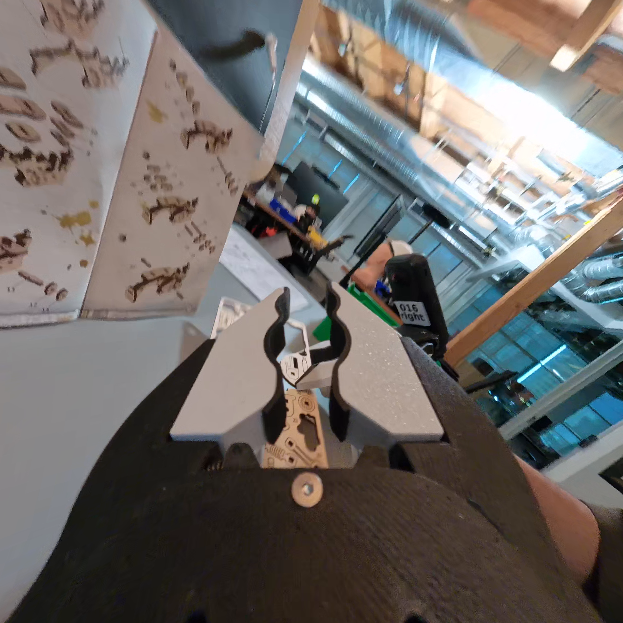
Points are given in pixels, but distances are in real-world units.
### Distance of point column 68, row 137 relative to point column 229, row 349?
128 millimetres

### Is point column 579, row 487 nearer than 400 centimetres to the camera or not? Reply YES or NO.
YES

